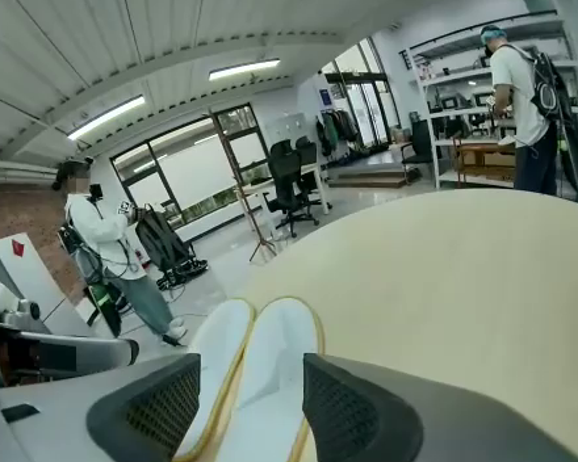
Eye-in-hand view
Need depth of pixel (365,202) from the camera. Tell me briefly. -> Pixel (365,202) is at a depth of 293.7 cm.
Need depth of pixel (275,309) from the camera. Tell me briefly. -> Pixel (275,309) is at a depth of 29.2 cm.
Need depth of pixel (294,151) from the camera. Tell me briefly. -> Pixel (294,151) is at a depth of 239.1 cm.
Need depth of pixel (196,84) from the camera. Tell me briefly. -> Pixel (196,84) is at a depth of 306.6 cm.
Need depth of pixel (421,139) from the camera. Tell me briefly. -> Pixel (421,139) is at a depth of 279.0 cm.
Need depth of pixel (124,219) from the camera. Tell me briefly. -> Pixel (124,219) is at a depth of 102.5 cm.
